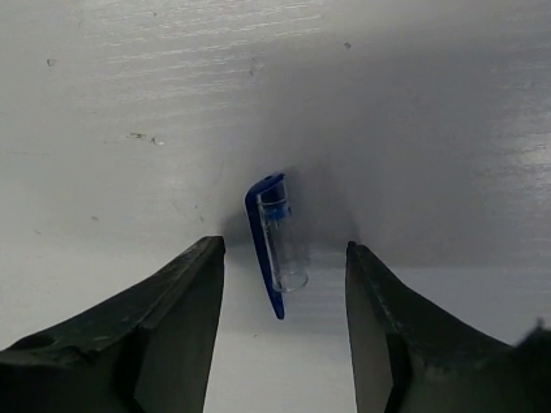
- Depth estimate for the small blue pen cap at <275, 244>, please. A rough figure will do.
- 15cm.
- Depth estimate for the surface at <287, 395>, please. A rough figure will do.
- 18cm.
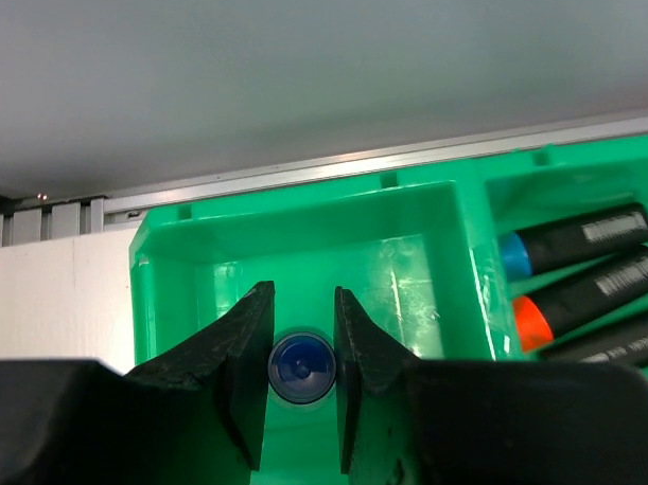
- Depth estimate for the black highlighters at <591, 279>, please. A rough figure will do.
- 22cm.
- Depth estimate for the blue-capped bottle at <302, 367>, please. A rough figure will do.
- 13cm.
